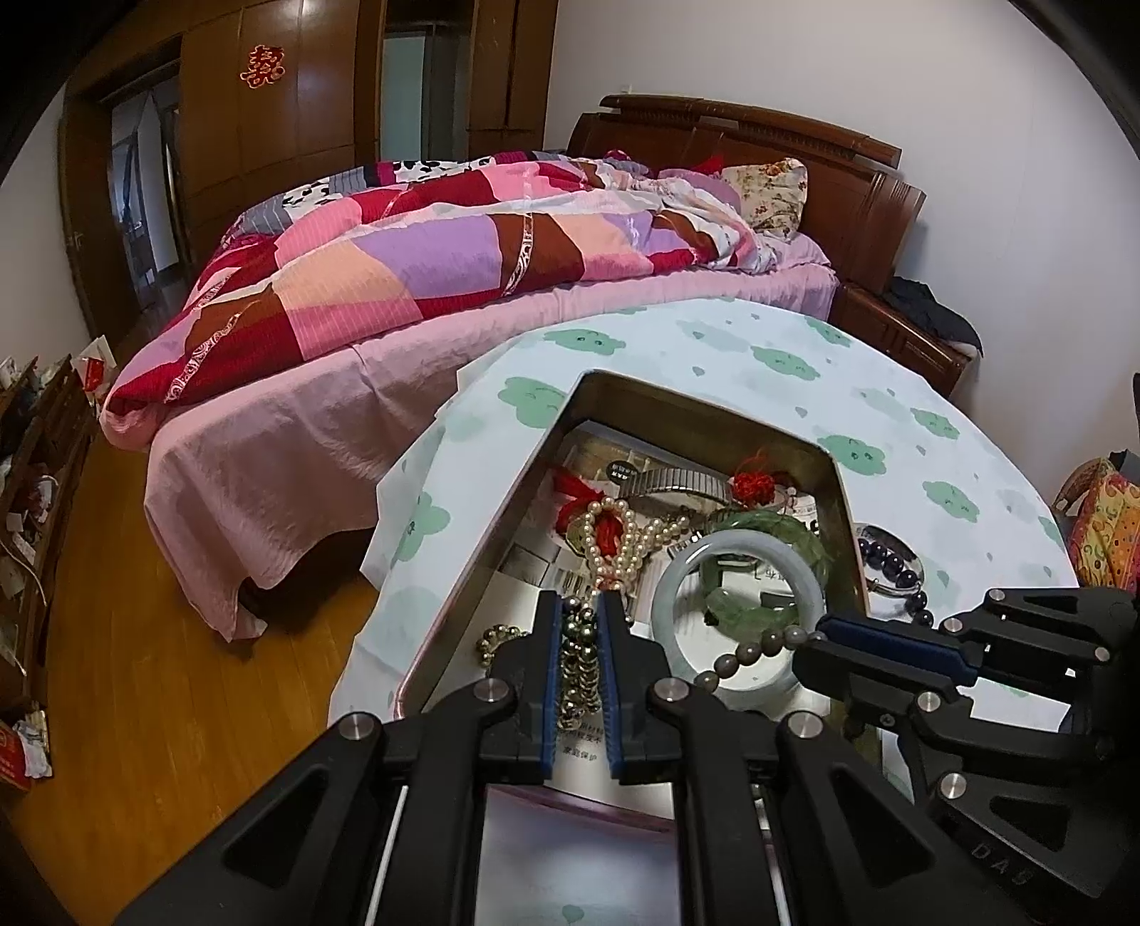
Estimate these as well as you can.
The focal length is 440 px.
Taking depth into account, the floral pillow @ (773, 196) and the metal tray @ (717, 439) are 60.0 inches apart.
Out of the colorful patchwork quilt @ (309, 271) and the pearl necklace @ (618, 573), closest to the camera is the pearl necklace.
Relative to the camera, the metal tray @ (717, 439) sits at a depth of 9.0 inches.
